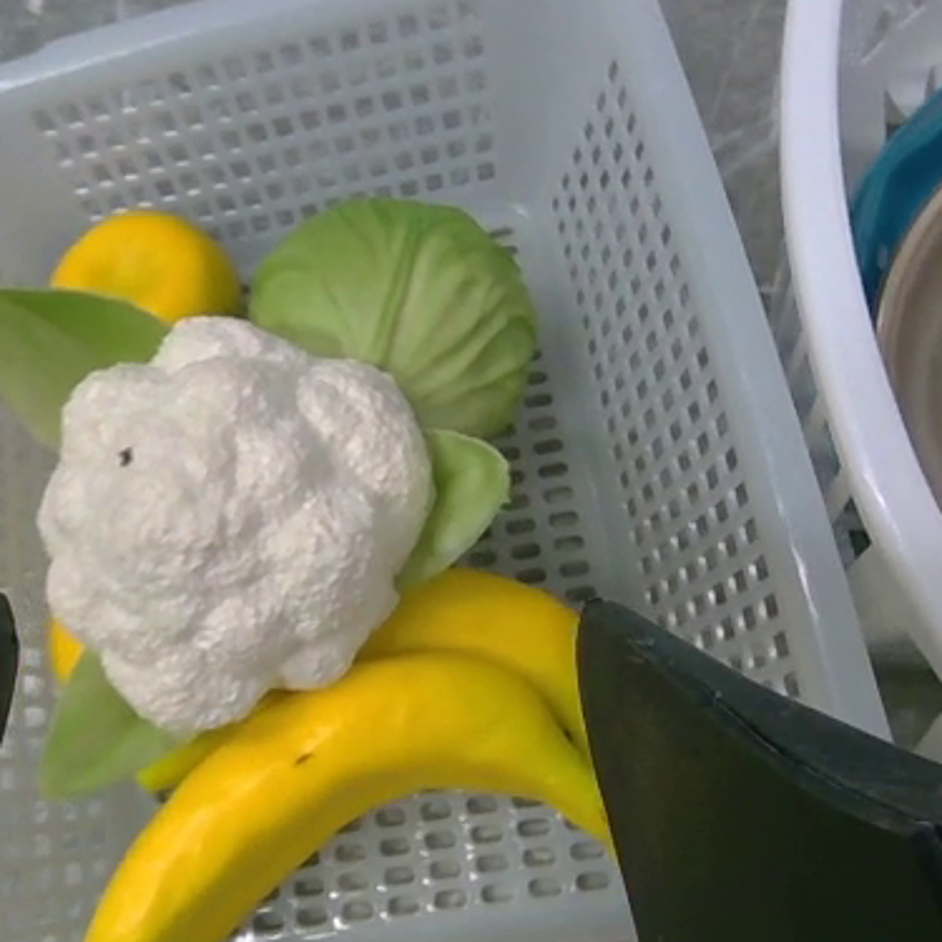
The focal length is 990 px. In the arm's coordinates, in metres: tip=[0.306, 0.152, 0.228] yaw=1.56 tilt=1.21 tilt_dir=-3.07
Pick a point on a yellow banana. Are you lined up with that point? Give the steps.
Yellow banana: at (415, 722)
Where the gripper would land if it went straight down: (421, 722)
Gap right in the picture ≈ -0.001 m
Gap up in the picture ≈ 0.001 m
Picture right, in the arm's axes = (cos(yaw), sin(yaw)) = (cos(1.56), sin(1.56)) = (0.011, 1.000)
Picture up, in the arm's axes = (-sin(yaw), cos(yaw)) = (-1.000, 0.011)
Move = gap right × picture right + gap up × picture up = -0.001 × (0.011, 1.000) + 0.001 × (-1.000, 0.011) = (-0.001, -0.001) m
Target = tip + move = (0.306, 0.152) + (-0.001, -0.001) = (0.305, 0.151) m
Distance to move = √((-0.001)² + (-0.001)²) = 0.001 m
Lined up (within 0.02 m)? 0.001 < 0.02, so yes
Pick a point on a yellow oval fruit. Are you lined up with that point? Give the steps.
Yellow oval fruit: at (146, 257)
Where the gripper would land if it went straight down: (421, 722)
Gap right in the picture ≈ -0.090 m
Gap up in the picture ≈ 0.159 m
Picture right, in the arm's axes = (cos(yaw), sin(yaw)) = (cos(1.56), sin(1.56)) = (0.011, 1.000)
Picture up, in the arm's axes = (-sin(yaw), cos(yaw)) = (-1.000, 0.011)
Move = gap right × picture right + gap up × picture up = -0.090 × (0.011, 1.000) + 0.159 × (-1.000, 0.011) = (-0.160, -0.088) m
Target = tip + move = (0.306, 0.152) + (-0.160, -0.088) = (0.146, 0.064) m
Distance to move = √((-0.160)² + (-0.088)²) = 0.183 m
Lined up (within 0.02 m)? 0.183 ≥ 0.02, so no
